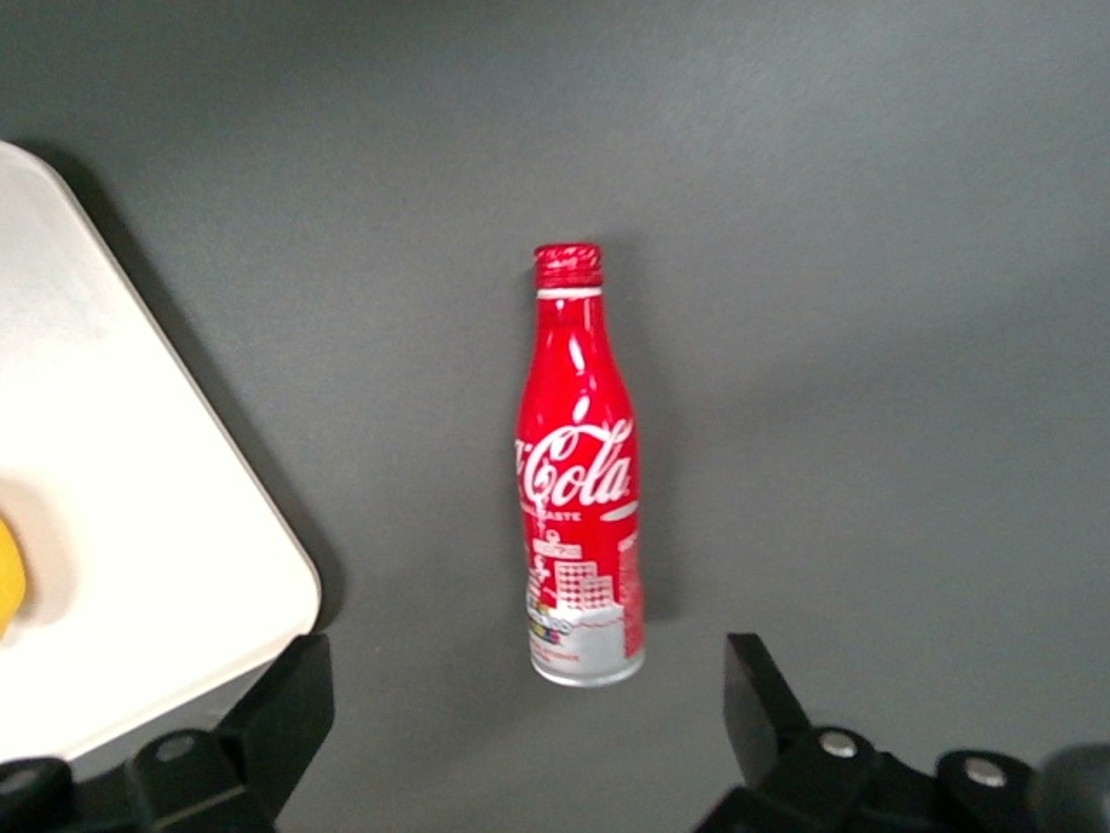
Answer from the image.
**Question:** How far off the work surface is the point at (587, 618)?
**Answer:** 49 millimeters

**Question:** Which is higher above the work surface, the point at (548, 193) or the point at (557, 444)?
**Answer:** the point at (557, 444)

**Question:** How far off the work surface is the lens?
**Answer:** 308 millimeters

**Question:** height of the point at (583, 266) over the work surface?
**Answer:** 39 millimeters

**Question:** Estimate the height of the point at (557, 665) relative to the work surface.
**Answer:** 47 millimeters

